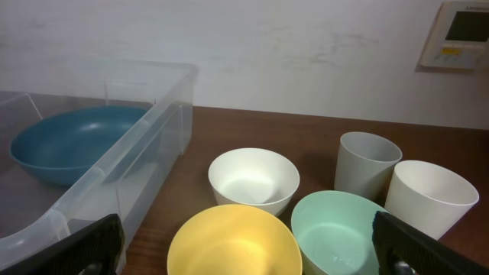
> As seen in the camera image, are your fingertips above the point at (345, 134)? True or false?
false
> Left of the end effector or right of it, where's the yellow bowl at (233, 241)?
left
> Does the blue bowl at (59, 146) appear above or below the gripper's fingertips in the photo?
above
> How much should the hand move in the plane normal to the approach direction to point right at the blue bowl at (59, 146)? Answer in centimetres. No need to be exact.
30 centimetres left and 11 centimetres down
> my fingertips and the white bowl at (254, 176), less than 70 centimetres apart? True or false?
true
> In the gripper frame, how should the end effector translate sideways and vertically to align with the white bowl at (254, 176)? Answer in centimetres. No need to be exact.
2 centimetres right and 14 centimetres down
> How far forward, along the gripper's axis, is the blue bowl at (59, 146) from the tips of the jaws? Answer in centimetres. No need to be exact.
29 centimetres
